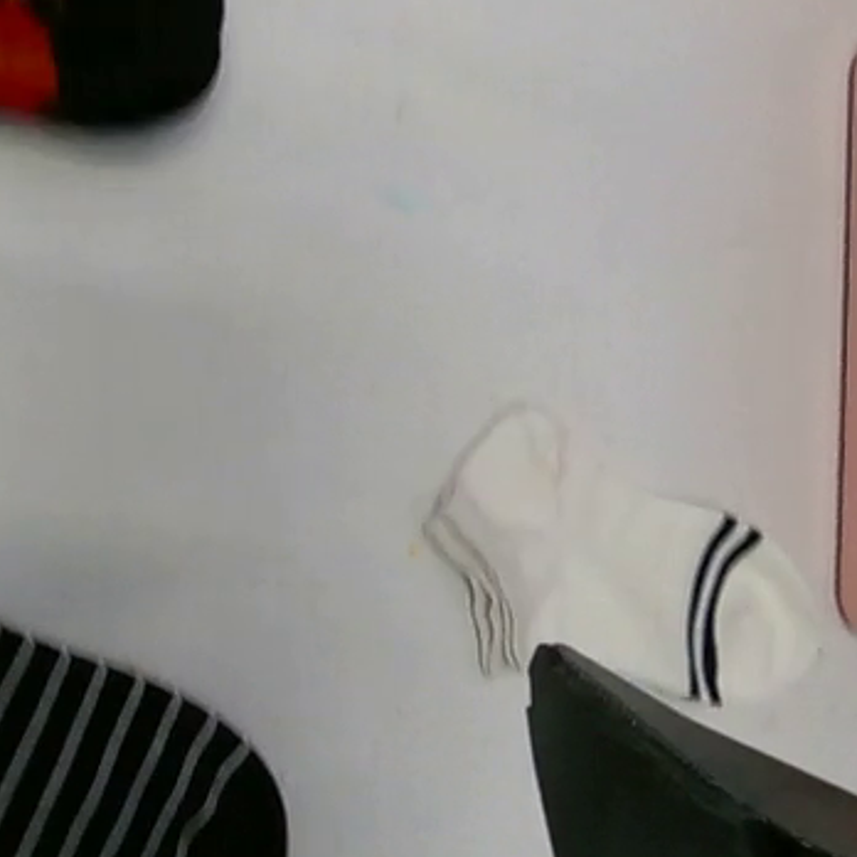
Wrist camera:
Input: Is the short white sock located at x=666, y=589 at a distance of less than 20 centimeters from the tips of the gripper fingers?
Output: no
